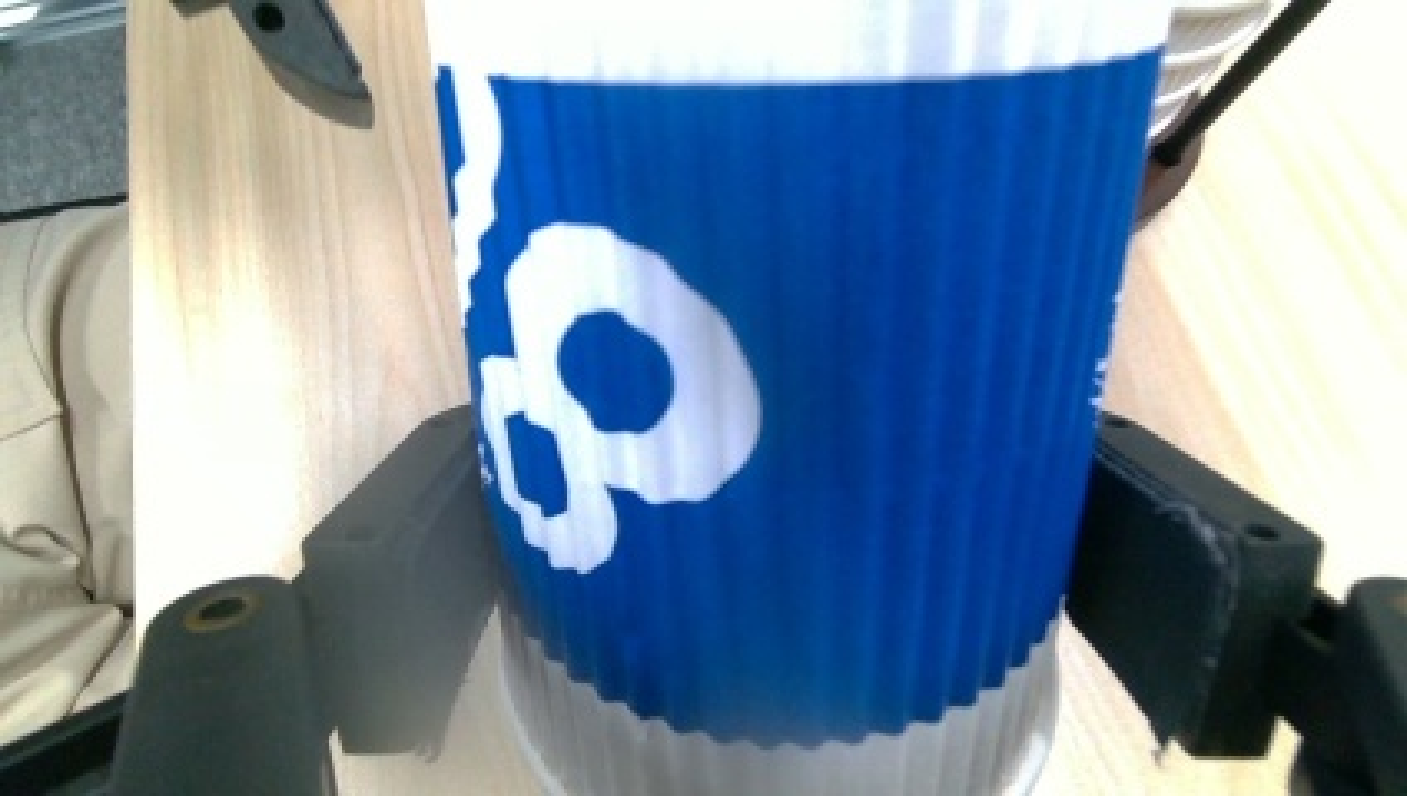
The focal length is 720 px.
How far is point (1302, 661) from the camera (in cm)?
6.4
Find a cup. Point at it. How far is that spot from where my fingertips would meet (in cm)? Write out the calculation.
Where the fingertips would meet: at (759, 439), depth ~ 11.2 cm
Cup: at (794, 194), depth ~ 4.5 cm
Forward = object depth - fingertip depth = 4.5 - 11.2 = -6.7 cm
Right of the fingertips ~ -0.3 cm
Down from the fingertips ~ -1.9 cm
Straight-line distance = sqrt(forward**2 + right**2 + down**2) = sqrt((-6.7)**2 + (-0.3)**2 + (-1.9)**2) = 7.0 cm
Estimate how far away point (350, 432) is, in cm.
19.3
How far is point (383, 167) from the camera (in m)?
0.220
